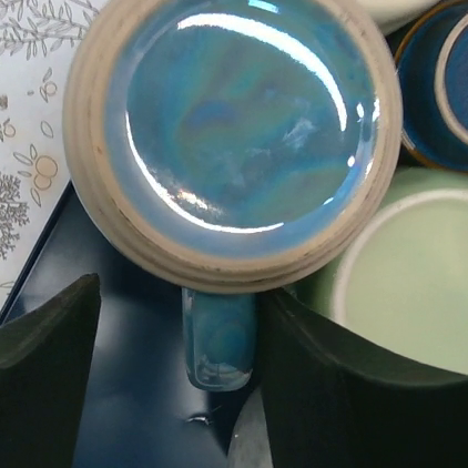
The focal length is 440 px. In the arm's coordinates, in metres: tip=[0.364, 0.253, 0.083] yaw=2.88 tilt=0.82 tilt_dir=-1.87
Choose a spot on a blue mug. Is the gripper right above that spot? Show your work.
Blue mug: at (234, 133)
Going straight down, the gripper lands at: (173, 282)
Error right in the picture ≈ 0.013 m
Error up in the picture ≈ 0.044 m
Picture right, in the arm's axes = (cos(yaw), sin(yaw)) = (cos(2.88), sin(2.88)) = (-0.966, 0.259)
Picture up, in the arm's axes = (-sin(yaw), cos(yaw)) = (-0.259, -0.966)
Move = error right · picture right + error up · picture up = 0.013 · (-0.966, 0.259) + 0.044 · (-0.259, -0.966) = (-0.024, -0.039) m
New position = tip + move = (0.364, 0.253) + (-0.024, -0.039) = (0.340, 0.214) m
Length of the move = √((-0.024)² + (-0.039)²) = 0.046 m
Lined up (within 0.02 m)? 0.046 ≥ 0.02, so no
